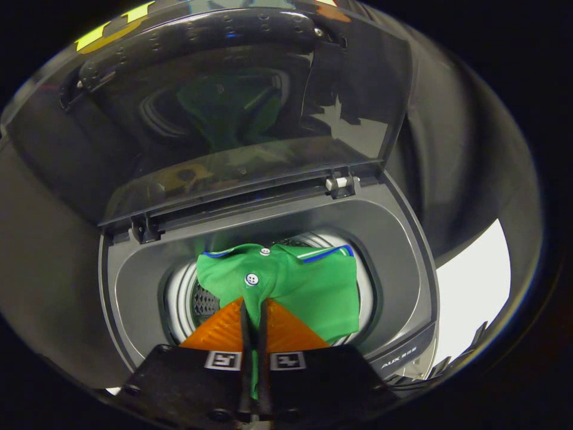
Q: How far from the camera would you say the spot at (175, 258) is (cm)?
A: ~19.9 centimetres.
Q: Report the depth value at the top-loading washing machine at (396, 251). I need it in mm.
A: ~193 millimetres.
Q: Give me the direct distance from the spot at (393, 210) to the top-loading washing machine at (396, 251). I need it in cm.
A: ~5.3 centimetres.
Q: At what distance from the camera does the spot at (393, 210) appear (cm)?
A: ~20.6 centimetres.
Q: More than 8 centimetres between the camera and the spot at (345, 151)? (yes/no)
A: Yes.
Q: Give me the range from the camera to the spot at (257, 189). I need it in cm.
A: ~20.0 centimetres.
